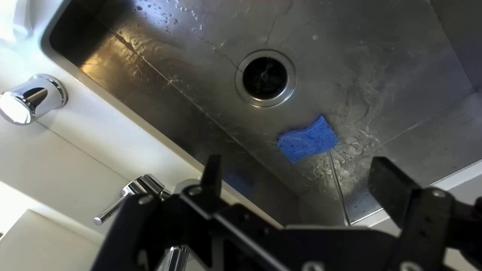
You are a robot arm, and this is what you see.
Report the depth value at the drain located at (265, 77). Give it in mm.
Estimated at 525 millimetres.
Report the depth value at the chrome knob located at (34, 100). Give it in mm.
Estimated at 317 millimetres.
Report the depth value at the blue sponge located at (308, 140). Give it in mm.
Estimated at 581 millimetres.
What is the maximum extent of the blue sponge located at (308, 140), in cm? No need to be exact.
That's around 11 centimetres.
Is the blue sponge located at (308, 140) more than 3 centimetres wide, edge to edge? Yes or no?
yes
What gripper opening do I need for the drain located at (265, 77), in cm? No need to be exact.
About 11 centimetres across.
